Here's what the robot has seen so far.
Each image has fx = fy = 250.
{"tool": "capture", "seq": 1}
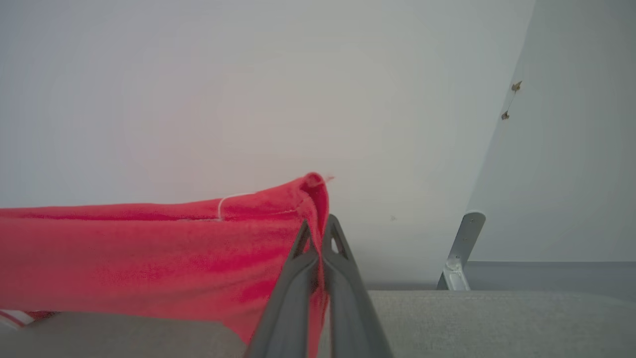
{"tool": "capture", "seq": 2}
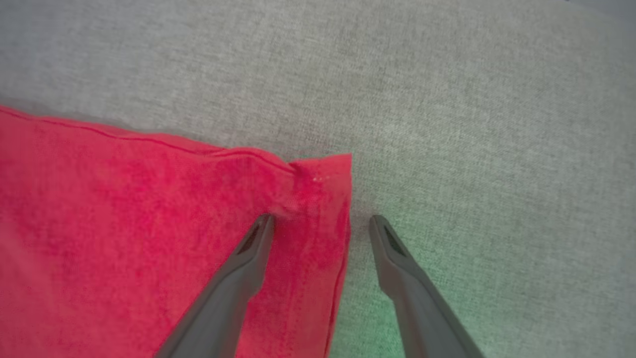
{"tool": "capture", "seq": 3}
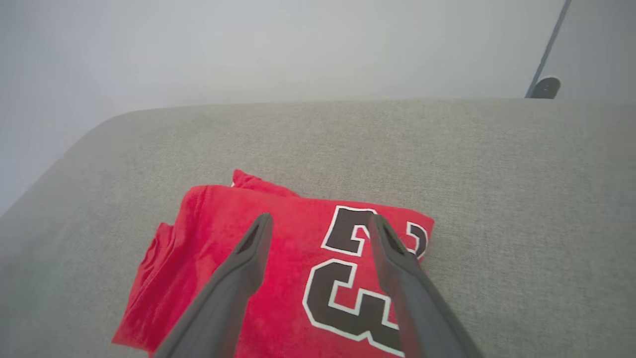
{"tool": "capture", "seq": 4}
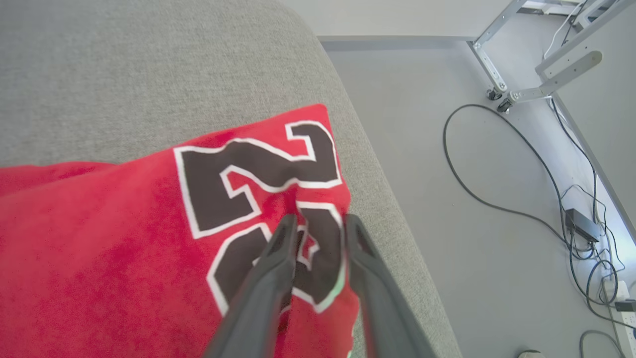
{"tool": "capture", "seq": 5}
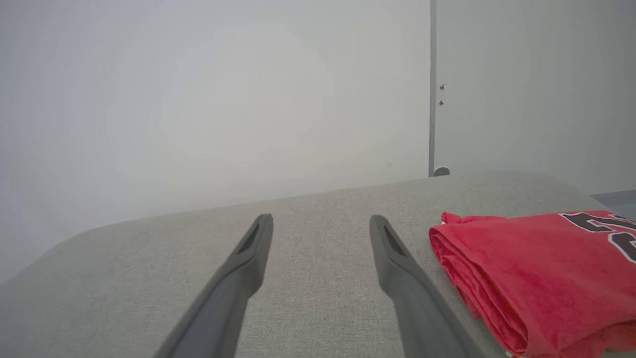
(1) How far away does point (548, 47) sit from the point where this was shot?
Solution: About 49.8cm.
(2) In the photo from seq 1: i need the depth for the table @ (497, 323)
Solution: About 18.3cm.
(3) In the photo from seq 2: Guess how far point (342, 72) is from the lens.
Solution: About 12.5cm.
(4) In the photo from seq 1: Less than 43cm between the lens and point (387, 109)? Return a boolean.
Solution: True
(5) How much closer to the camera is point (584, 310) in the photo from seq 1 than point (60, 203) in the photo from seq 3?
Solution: 19.7cm.
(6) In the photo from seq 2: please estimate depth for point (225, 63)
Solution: About 12.9cm.
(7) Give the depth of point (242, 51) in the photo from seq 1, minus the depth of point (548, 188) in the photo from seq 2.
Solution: 13.4cm.
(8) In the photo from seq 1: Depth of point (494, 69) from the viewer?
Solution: About 23.3cm.
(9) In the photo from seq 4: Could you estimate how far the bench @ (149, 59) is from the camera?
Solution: About 17.8cm.
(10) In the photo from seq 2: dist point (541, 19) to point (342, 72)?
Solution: About 11.0cm.
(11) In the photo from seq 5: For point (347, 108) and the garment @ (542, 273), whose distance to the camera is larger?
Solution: Point (347, 108).
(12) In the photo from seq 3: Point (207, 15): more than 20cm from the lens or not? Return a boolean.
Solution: True
